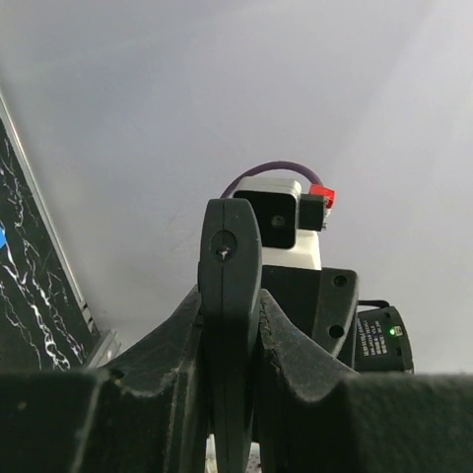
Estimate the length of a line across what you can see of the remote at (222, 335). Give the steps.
Physical size ≈ 1.2 cm
Edges: (202, 335), (256, 335)
Apparent size = 256 - 202 = 54 px
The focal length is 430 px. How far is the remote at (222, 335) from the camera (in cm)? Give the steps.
Distance from the camera = focal length × physical size / apparent size = 430 × 1.2 / 54 = 9.6 cm
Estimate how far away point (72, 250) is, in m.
0.809
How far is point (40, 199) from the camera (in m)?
0.750
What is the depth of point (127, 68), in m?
0.690
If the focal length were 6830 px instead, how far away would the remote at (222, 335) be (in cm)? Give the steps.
Distance from the camera = focal length × physical size / apparent size = 6830 × 1.2 / 54 = 151.8 cm
